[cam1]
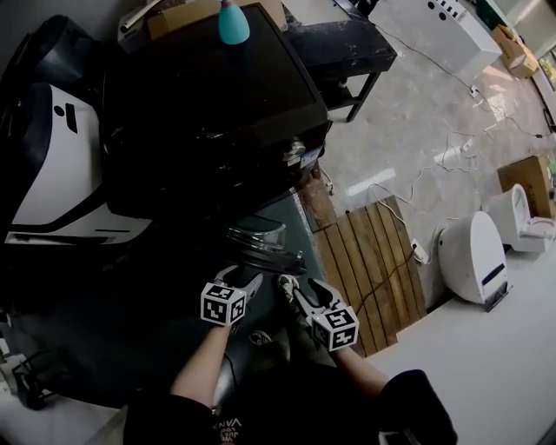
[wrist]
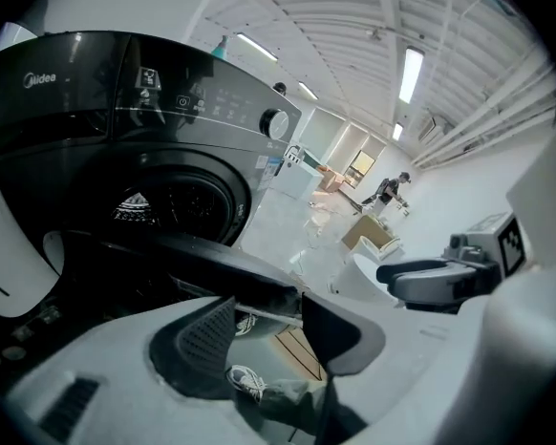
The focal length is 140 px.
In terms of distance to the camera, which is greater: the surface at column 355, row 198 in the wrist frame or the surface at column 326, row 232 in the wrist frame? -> the surface at column 355, row 198 in the wrist frame
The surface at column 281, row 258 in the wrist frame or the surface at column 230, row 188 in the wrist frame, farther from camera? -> the surface at column 281, row 258 in the wrist frame
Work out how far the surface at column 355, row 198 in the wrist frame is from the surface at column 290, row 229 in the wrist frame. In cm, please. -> roughly 433 cm
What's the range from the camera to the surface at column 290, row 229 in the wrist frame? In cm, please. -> roughly 206 cm
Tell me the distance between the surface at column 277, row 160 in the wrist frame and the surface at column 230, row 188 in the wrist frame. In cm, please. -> roughly 16 cm
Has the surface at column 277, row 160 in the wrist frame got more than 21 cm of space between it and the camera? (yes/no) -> yes
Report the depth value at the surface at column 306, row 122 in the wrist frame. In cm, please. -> roughly 516 cm
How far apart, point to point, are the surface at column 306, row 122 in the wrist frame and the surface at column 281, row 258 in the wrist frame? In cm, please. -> roughly 585 cm
